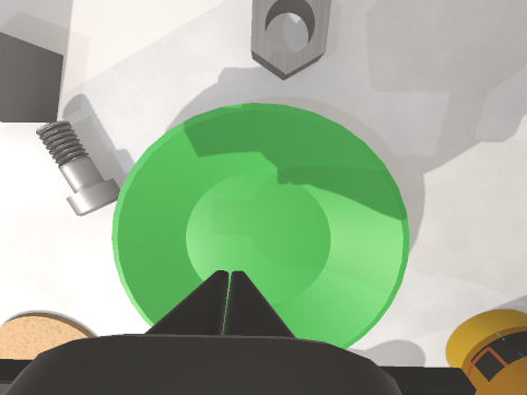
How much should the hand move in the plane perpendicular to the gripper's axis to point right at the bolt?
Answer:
left: 7.9 cm and up: 3.4 cm
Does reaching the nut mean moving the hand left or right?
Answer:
right
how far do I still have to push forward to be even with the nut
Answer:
5.2 cm
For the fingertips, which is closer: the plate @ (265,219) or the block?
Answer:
the plate
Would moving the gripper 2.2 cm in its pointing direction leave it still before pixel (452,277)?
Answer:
yes
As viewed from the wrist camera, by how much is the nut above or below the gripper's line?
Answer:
up: 9.7 cm
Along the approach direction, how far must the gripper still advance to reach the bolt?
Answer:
3.9 cm
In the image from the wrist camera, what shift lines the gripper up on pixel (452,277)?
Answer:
right: 13.1 cm and down: 3.5 cm
